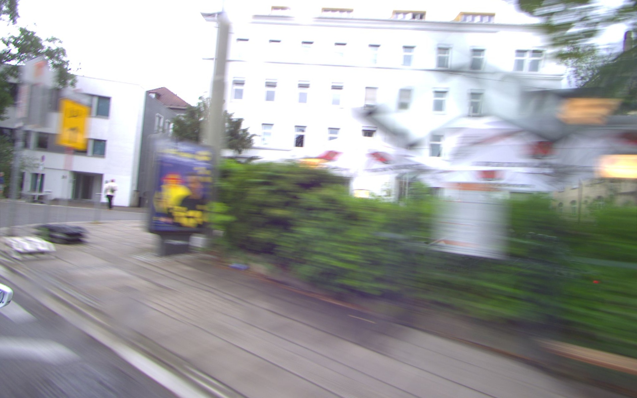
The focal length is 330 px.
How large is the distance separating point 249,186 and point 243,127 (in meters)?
26.5

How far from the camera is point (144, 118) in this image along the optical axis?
1122 inches

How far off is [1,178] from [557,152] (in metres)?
28.4

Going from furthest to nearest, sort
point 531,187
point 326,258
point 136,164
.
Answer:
point 136,164
point 531,187
point 326,258

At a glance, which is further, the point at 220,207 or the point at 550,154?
the point at 220,207

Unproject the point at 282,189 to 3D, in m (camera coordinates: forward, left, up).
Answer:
(5.31, 0.61, 0.29)

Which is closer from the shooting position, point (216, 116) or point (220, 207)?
point (220, 207)

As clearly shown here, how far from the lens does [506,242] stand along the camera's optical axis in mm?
3999

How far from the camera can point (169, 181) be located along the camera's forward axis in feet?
20.9

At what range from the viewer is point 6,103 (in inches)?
873

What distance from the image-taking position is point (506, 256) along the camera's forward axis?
391cm

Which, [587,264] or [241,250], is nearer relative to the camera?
[587,264]

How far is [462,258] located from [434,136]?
1.55 m

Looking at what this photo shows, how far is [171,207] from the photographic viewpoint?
6.40 m

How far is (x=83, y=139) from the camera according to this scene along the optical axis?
683 centimetres

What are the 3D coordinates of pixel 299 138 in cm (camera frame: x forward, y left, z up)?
(3656, 233, 746)

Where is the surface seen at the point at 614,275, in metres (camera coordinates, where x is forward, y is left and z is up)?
(3.33, -3.00, -0.66)

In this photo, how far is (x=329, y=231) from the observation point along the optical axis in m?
4.74

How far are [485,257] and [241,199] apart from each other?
4.03m

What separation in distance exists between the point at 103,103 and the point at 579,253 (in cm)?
3228

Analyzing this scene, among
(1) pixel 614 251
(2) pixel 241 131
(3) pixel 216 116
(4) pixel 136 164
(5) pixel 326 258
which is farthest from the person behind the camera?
(2) pixel 241 131

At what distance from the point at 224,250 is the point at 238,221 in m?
0.84

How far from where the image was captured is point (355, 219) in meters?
4.90
